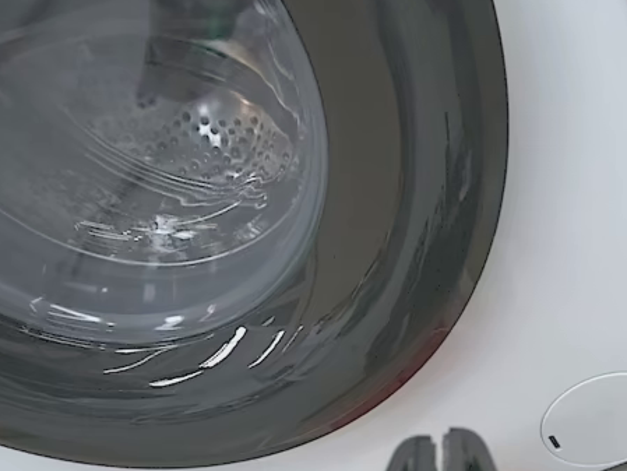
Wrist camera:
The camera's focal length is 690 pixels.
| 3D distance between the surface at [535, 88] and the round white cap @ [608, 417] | 29.1 cm |
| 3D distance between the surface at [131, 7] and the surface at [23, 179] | 13.9 cm |
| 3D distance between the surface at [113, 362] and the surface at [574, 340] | 33.9 cm |
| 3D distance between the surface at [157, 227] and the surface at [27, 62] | 11.6 cm |
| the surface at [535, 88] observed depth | 40.3 cm |
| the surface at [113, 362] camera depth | 51.2 cm |
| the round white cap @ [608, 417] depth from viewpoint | 53.2 cm |
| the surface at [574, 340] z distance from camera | 49.6 cm |
